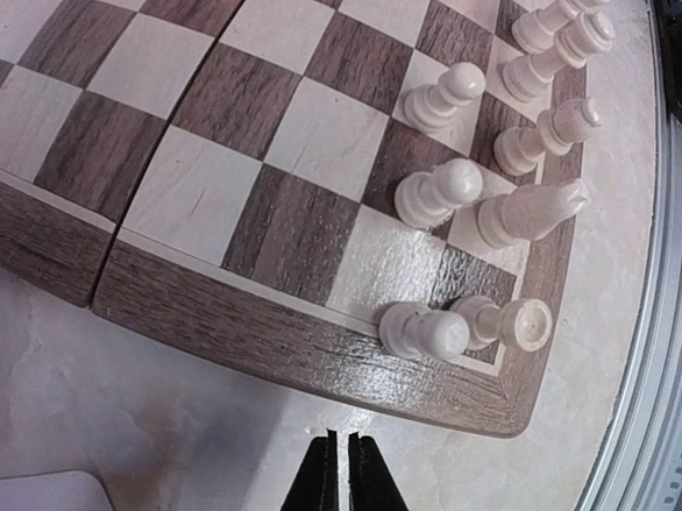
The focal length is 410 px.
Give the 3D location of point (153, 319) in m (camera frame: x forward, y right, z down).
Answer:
(0.096, -0.048, 0.016)

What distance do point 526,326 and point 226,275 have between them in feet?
0.252

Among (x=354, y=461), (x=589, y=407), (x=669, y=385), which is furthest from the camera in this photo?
(x=669, y=385)

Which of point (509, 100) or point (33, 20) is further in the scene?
point (509, 100)

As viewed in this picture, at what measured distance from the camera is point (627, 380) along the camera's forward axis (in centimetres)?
17.9

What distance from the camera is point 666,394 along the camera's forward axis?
189mm

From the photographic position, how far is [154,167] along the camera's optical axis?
0.100 metres

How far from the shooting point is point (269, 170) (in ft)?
0.358

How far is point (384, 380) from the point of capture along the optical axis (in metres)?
0.113

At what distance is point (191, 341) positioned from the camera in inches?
3.88

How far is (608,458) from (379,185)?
0.192 m

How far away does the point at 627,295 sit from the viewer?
0.604ft

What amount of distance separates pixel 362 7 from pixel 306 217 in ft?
0.256

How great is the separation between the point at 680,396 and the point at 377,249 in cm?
24.5

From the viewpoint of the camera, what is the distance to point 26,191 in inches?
3.48

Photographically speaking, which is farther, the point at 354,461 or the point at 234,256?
the point at 234,256

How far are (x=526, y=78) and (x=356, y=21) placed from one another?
2.55 inches

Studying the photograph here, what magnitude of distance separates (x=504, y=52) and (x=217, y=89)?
112 millimetres

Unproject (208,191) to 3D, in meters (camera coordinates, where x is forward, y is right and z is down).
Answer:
(0.104, -0.035, -0.017)

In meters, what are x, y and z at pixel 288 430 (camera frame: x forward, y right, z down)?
(0.128, -0.017, 0.058)

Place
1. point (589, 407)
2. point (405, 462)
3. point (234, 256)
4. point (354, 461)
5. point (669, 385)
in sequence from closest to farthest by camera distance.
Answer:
point (354, 461), point (234, 256), point (405, 462), point (589, 407), point (669, 385)

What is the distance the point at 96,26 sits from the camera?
98 mm

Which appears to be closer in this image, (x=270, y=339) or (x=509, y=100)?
(x=270, y=339)
